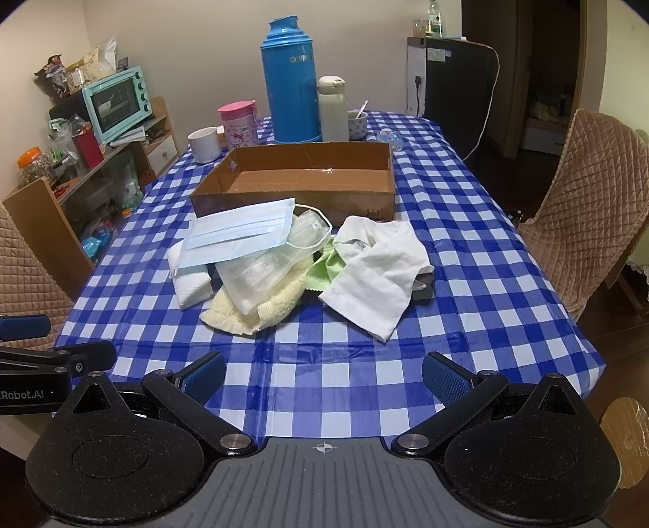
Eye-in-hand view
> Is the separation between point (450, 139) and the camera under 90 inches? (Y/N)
Y
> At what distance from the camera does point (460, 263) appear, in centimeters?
39.5 centimeters
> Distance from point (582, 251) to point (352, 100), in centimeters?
116.0 centimeters
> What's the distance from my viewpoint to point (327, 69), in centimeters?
114.2 centimeters
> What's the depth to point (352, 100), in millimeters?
1248 millimeters
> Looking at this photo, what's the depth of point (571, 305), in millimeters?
696 millimeters
